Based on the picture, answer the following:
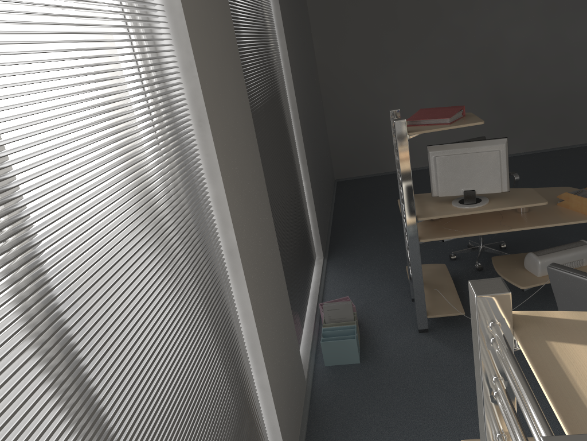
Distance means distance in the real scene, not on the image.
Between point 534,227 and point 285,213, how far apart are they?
1708mm

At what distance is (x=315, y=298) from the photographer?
4418 mm

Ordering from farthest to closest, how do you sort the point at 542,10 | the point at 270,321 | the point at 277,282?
the point at 542,10 > the point at 277,282 > the point at 270,321

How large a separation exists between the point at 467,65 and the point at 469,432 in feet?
19.3

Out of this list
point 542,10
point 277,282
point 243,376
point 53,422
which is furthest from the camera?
point 542,10

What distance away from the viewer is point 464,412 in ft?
9.53

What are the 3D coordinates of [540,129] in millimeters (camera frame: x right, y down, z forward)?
(3652, -1341, 7505)

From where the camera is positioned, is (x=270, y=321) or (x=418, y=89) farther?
(x=418, y=89)

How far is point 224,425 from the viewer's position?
1.93 m

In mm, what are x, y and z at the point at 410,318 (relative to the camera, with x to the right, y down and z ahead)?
(902, 760, 3932)

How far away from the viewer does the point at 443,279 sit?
13.6 feet

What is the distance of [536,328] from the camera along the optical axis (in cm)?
107

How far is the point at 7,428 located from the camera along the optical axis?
0.88 metres

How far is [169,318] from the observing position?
1.57 metres

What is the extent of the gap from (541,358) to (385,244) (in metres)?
4.44

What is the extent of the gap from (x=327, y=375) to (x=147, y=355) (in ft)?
7.43

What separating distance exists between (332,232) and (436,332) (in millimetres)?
2475

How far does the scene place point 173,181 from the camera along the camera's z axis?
5.70 feet

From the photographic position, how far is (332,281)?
4.78 meters

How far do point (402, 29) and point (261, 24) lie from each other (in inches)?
161

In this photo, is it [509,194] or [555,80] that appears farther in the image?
[555,80]

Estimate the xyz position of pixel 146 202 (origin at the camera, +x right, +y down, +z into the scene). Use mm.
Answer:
(-437, -52, 1509)
